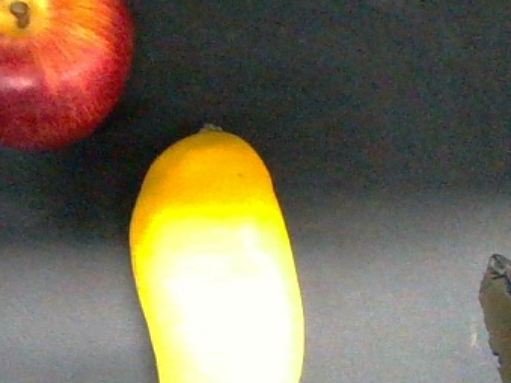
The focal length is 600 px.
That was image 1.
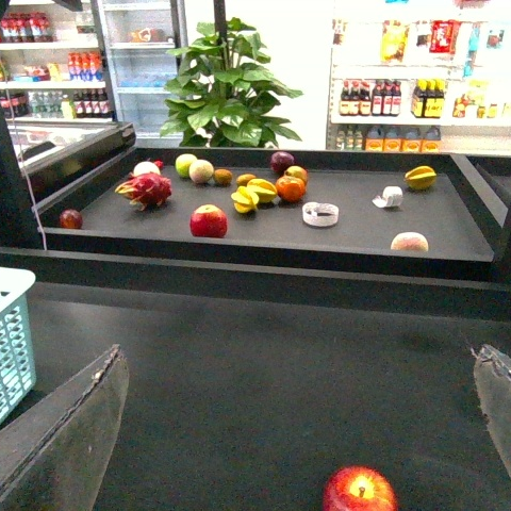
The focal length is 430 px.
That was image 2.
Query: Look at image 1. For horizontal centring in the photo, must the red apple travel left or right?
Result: right
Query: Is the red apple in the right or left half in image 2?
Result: right
